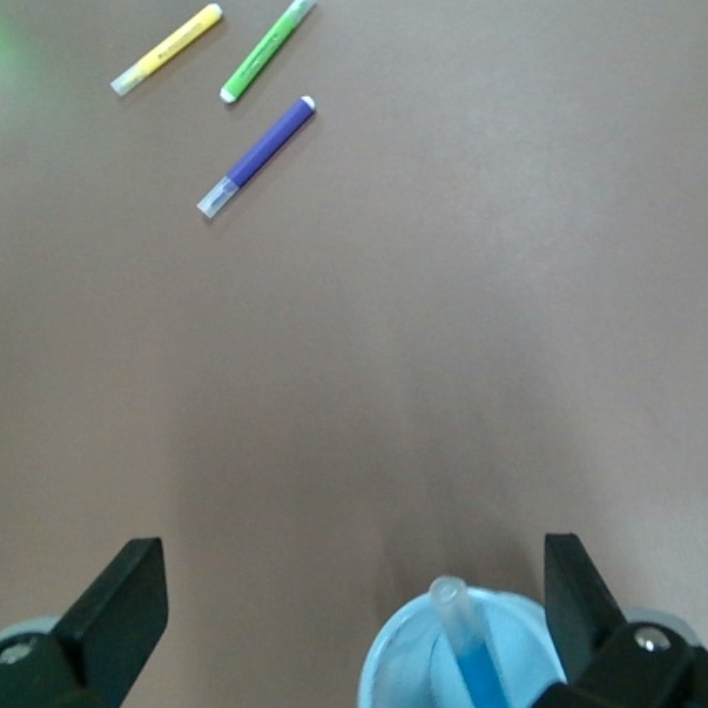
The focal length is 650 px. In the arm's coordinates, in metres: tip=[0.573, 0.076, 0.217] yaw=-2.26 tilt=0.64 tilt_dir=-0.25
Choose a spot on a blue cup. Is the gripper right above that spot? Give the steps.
Blue cup: pixel (519, 627)
Where the gripper would land: (497, 585)
Error right in the image ≈ 0.021 m
Error up in the image ≈ -0.020 m
Image right, in the arm's axes = (cos(yaw), sin(yaw)) = (cos(-2.26), sin(-2.26)) = (-0.636, -0.772)
Image up, in the arm's axes = (-sin(yaw), cos(yaw)) = (0.772, -0.636)
Move = error right × image right + error up × image up = 0.021 × (-0.636, -0.772) + (-0.020) × (0.772, -0.636) = (-0.029, -0.003) m
Target = tip + move = (0.573, 0.076) + (-0.029, -0.003) = (0.544, 0.073) m
Distance to move = √((-0.029)² + (-0.003)²) = 0.029 m
Lined up (within 0.02 m)? 0.029 ≥ 0.02, so no
